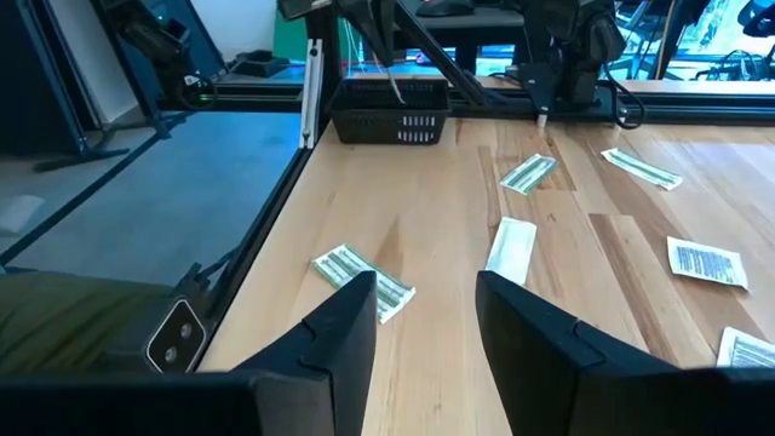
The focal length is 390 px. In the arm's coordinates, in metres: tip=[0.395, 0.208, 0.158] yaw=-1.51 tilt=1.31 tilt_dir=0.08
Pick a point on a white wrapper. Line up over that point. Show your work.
White wrapper: pixel (511, 246)
Spot straight below the gripper: below the picture
Error right in the picture ≈ 0.088 m
Error up in the picture ≈ 0.204 m
Picture right, in the arm's axes = (cos(yaw), sin(yaw)) = (cos(-1.51), sin(-1.51)) = (0.061, -0.998)
Picture up, in the arm's axes = (-sin(yaw), cos(yaw)) = (0.998, 0.061)
Move = error right · picture right + error up · picture up = 0.088 · (0.061, -0.998) + 0.204 · (0.998, 0.061) = (0.209, -0.075) m
Target = tip + move = (0.395, 0.208) + (0.209, -0.075) = (0.604, 0.133) m
Length of the move = √(0.209² + (-0.075)²) = 0.222 m
Lined up already (within 0.02 m)? 0.222 ≥ 0.02, so no
